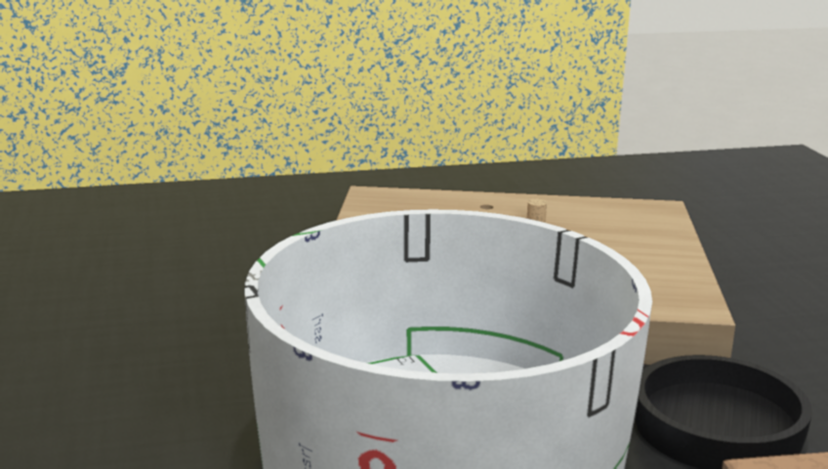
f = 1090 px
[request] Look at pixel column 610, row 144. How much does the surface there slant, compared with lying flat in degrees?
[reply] 90°
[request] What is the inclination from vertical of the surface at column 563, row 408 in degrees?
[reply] 2°
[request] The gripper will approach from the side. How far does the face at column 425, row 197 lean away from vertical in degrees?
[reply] 90°
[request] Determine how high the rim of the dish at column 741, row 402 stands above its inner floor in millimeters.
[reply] 8 mm
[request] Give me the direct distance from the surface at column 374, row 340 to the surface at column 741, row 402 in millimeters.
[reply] 115 mm
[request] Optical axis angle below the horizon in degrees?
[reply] 22°
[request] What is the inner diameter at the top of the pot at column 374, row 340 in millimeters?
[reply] 101 mm
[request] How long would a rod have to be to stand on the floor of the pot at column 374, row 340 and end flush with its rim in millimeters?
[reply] 48 mm
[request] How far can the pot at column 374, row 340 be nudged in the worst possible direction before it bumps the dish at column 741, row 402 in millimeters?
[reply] 7 mm
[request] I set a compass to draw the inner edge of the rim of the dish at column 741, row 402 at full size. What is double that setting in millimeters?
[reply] 45 mm
